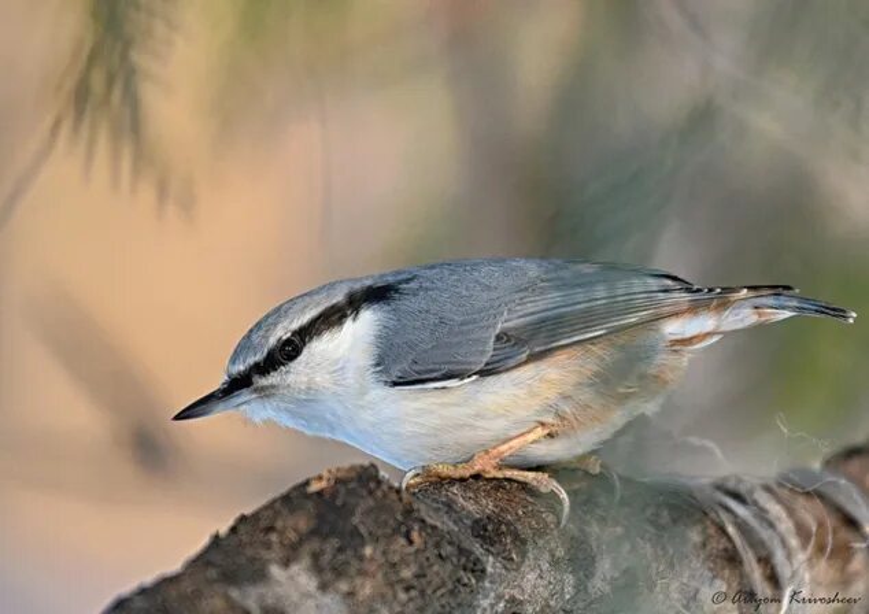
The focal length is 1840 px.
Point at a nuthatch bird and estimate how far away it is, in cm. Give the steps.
Pixel: (487, 358)
Edges: (174, 418), (854, 314)
Size in the image = √((854 − 174)² + (418 − 314)²) = 688 px
True size ≈ 13.4 cm
Depth = focal length × true size / size in the image = 1840 × 13.4 / 688 = 35.8 cm
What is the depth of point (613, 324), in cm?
35.8
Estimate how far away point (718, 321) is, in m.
0.360
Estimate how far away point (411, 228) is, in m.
0.364
